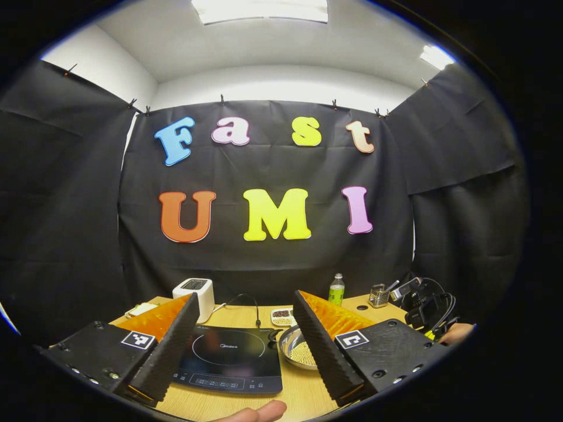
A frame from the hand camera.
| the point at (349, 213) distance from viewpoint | 99.5 cm |
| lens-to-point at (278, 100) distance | 113.3 cm |
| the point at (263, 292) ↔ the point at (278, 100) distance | 139.3 cm |
